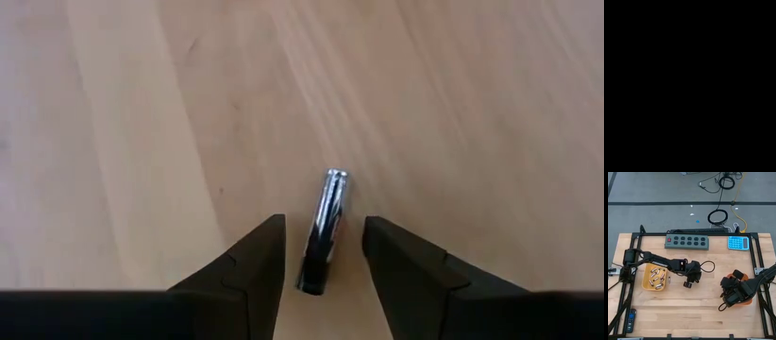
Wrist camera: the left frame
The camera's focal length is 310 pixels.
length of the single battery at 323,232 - 4.0 cm.
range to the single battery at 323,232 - 9.7 cm.
